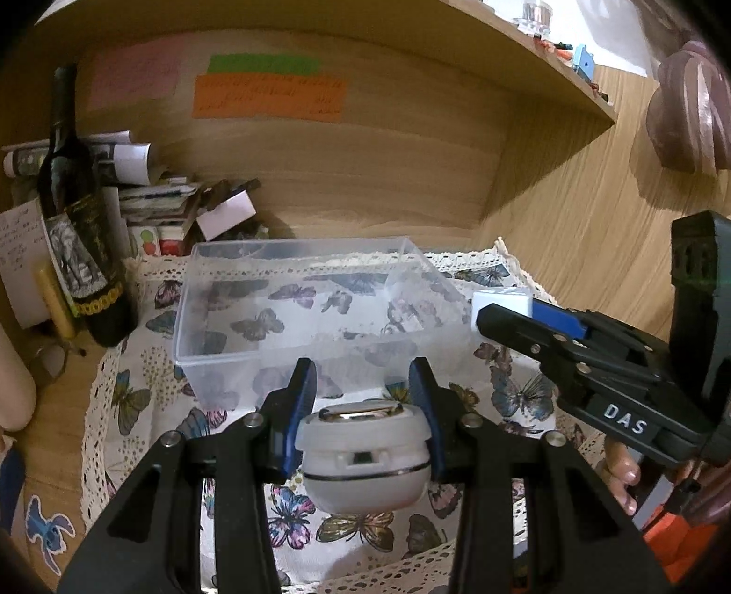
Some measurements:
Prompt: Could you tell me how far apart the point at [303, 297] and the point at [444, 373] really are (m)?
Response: 0.186 m.

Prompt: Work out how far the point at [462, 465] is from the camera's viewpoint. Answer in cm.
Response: 6.4 cm.

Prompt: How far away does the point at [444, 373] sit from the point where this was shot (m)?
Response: 0.289 m.

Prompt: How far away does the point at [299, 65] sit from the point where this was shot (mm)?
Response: 277 mm.

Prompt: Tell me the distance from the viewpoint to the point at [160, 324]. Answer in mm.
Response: 245 mm.

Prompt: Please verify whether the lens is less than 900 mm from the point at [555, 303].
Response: Yep.

